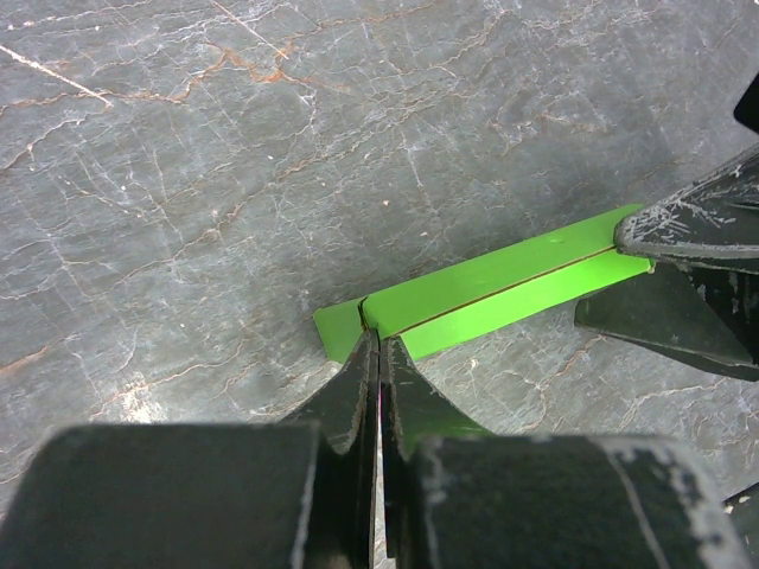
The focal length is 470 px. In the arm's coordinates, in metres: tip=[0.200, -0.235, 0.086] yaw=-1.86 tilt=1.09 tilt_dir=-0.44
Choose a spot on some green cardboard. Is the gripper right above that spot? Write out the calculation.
Green cardboard: at (441, 308)
Spot straight below the gripper: (335, 357)
Gap right in the image ≈ 0.016 m
Gap up in the image ≈ 0.011 m
Image right, in the arm's axes = (cos(yaw), sin(yaw)) = (cos(-1.86), sin(-1.86)) = (-0.285, -0.958)
Image up, in the arm's axes = (-sin(yaw), cos(yaw)) = (0.958, -0.285)
Move = gap right · image right + gap up · image up = 0.016 · (-0.285, -0.958) + 0.011 · (0.958, -0.285) = (0.006, -0.018) m
Goal = tip + move = (0.200, -0.235) + (0.006, -0.018) = (0.206, -0.253) m
Distance to move = √(0.006² + (-0.018)²) = 0.019 m
Lined up (within 0.02 m)? 0.019 < 0.02, so yes
